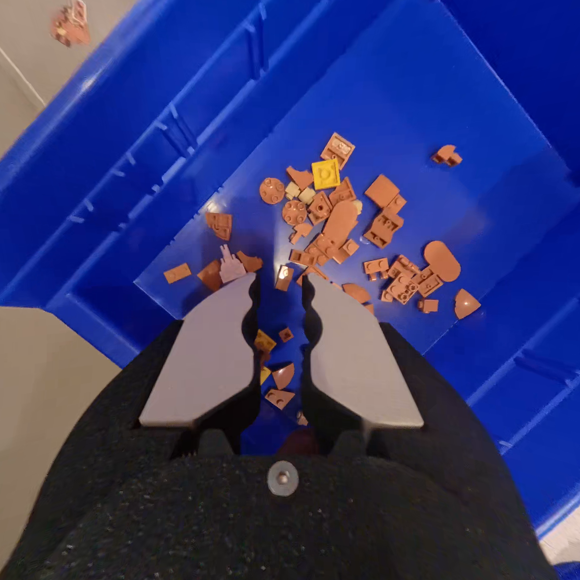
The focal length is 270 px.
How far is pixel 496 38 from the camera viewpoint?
16.7cm

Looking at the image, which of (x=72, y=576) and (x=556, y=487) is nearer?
(x=72, y=576)

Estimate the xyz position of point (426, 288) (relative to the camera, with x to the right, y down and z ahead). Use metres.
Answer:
(0.094, 0.000, 0.188)

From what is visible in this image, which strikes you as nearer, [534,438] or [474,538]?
[474,538]

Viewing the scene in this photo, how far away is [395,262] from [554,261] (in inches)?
3.80

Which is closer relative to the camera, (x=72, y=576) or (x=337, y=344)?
(x=72, y=576)

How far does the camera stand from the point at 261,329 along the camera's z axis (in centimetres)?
18.3

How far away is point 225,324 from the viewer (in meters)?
0.092

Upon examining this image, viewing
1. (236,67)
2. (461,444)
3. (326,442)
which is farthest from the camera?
(326,442)

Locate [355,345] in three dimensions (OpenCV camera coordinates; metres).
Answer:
(0.021, 0.018, 0.085)

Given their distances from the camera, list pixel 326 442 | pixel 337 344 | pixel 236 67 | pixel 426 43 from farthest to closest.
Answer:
pixel 426 43 → pixel 326 442 → pixel 236 67 → pixel 337 344

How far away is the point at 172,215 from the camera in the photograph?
0.148 m

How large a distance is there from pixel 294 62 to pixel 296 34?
0.043 ft

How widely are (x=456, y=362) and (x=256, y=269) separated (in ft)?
0.468

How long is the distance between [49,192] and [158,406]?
0.076 metres

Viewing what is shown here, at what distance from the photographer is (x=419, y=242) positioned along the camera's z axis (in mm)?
187

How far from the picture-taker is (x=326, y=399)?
6.8cm

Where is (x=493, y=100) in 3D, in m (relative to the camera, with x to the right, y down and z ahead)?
(0.132, -0.124, 0.181)

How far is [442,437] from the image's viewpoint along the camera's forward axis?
0.061 meters

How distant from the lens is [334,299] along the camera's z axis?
10.7 centimetres

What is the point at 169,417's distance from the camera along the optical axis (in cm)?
6.2

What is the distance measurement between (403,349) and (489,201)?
16.5cm

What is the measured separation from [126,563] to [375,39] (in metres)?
0.248
